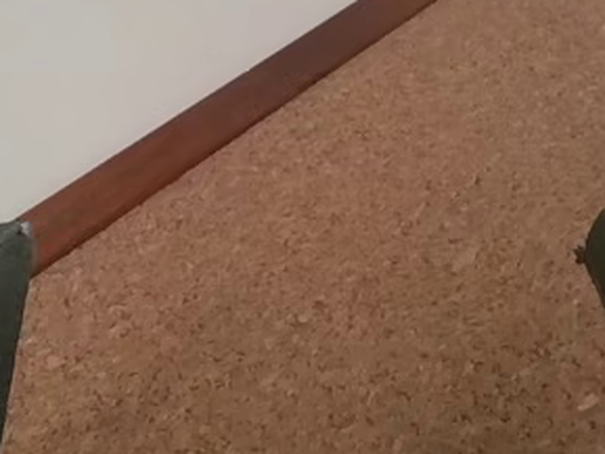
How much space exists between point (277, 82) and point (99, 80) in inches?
2.57

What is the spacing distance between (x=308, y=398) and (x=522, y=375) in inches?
1.65

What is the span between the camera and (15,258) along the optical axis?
9.6 centimetres

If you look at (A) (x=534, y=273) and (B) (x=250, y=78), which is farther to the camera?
(B) (x=250, y=78)

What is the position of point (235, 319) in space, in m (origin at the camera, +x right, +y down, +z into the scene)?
(-0.015, 0.020, 0.180)

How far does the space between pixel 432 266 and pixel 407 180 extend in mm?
28

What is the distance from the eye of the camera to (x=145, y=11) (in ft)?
0.955

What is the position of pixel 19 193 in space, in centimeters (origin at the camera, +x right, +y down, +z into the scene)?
(-8.0, -0.9, 22.8)

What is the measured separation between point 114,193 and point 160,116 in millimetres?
48

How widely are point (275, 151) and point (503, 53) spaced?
0.248 feet

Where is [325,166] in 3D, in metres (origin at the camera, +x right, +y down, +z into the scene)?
(0.006, -0.016, 0.211)

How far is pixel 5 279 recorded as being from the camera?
91mm

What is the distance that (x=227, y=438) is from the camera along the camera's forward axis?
16.0 centimetres

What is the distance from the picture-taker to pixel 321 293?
18.3 cm

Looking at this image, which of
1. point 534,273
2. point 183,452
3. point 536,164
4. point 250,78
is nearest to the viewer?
point 183,452

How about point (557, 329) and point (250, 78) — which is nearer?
point (557, 329)

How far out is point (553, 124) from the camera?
216mm

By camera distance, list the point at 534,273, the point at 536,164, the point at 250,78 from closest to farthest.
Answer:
the point at 534,273
the point at 536,164
the point at 250,78

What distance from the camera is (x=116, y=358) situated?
0.174 metres

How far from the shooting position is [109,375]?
6.76 inches

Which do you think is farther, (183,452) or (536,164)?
(536,164)

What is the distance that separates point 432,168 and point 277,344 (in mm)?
64

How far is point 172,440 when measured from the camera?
6.34 inches
